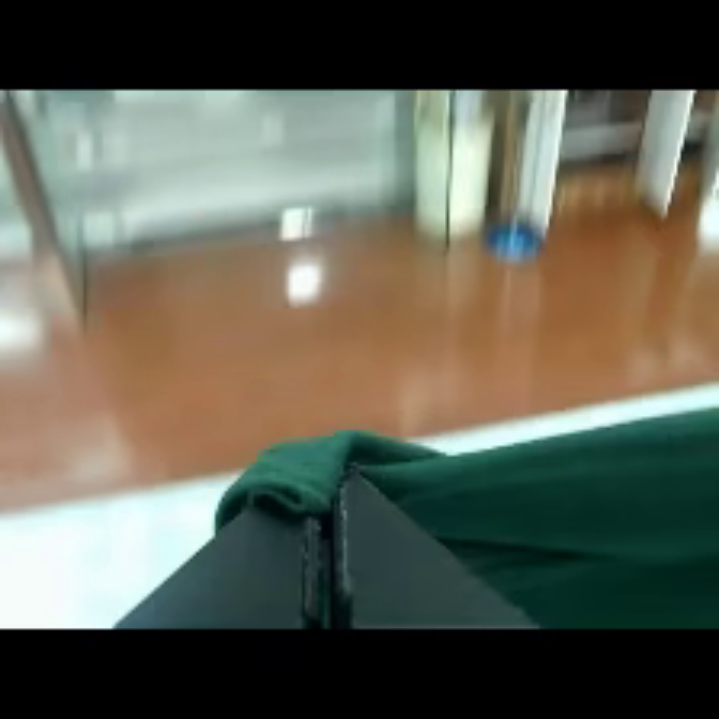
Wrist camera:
estimated depth of point (499, 329) - 118.7 centimeters
point (107, 239) depth value - 147.2 centimeters
point (505, 341) vs point (139, 255) closest - point (505, 341)
viewer distance to point (258, 242) - 146.1 centimeters
depth reading for point (146, 479) - 96.5 centimeters
